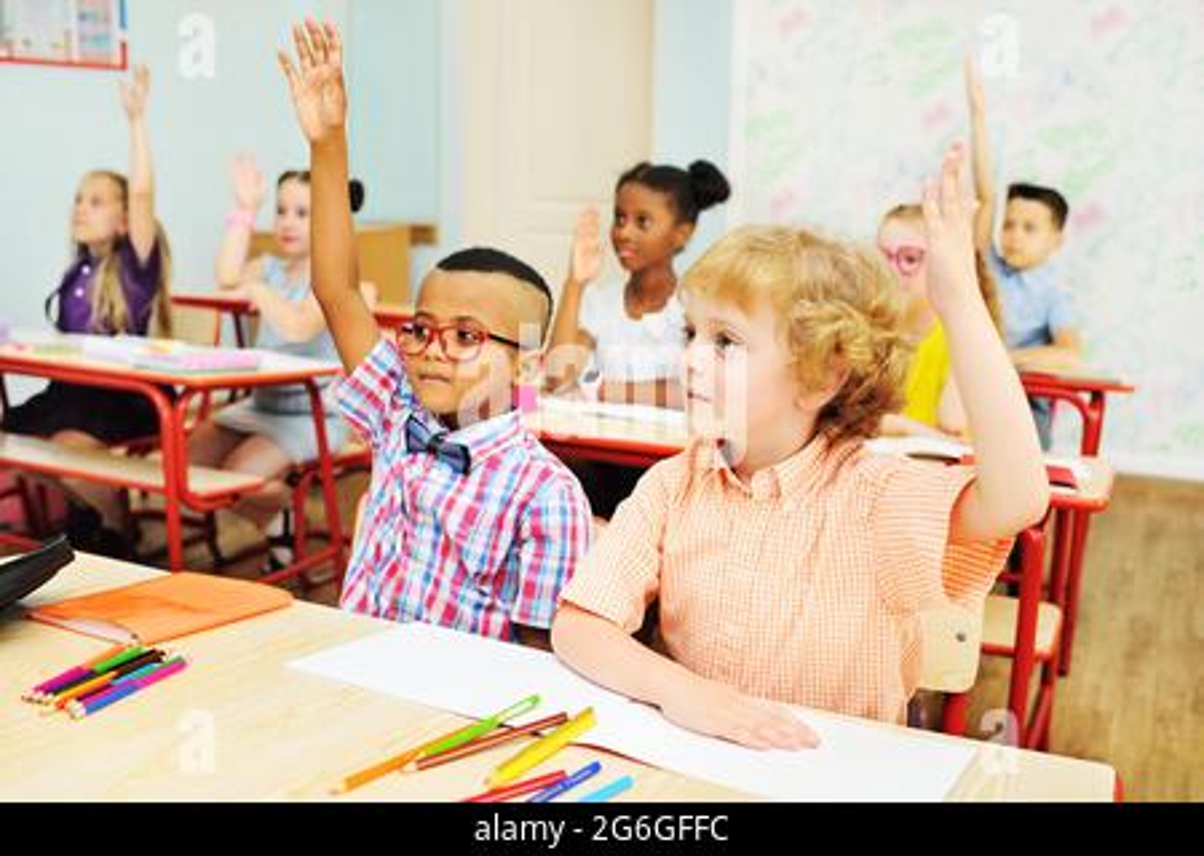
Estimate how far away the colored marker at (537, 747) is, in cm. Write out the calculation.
Edges: (486, 785), (595, 714)
Actual size across the view: about 9.5 cm
Size in pixels = sqrt((595 - 486)^2 + (785 - 714)^2) = 130 px
Focal length: about 1300 px
Depth = focal length * actual size / size in pixels = 1300 * 9.5 / 130 = 95.0 cm
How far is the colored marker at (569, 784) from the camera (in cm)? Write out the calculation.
Edges: (531, 801), (600, 762)
Actual size across the view: about 5.5 cm
Size in pixels = sqrt((600 - 531)^2 + (801 - 762)^2) = 79 px
Depth = focal length * actual size / size in pixels = 1300 * 5.5 / 79 = 90.5 cm
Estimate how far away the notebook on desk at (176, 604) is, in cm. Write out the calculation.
Edges: (28, 613), (292, 597)
Actual size across the view: about 25.7 cm
Size in pixels = sqrt((292 - 28)^2 + (613 - 597)^2) = 264 px
Depth = focal length * actual size / size in pixels = 1300 * 25.7 / 264 = 126.6 cm
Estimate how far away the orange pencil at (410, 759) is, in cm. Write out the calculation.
Edges: (335, 794), (487, 734)
Actual size across the view: about 11.6 cm
Size in pixels = sqrt((487 - 335)^2 + (794 - 734)^2) = 163 px
Depth = focal length * actual size / size in pixels = 1300 * 11.6 / 163 = 92.5 cm
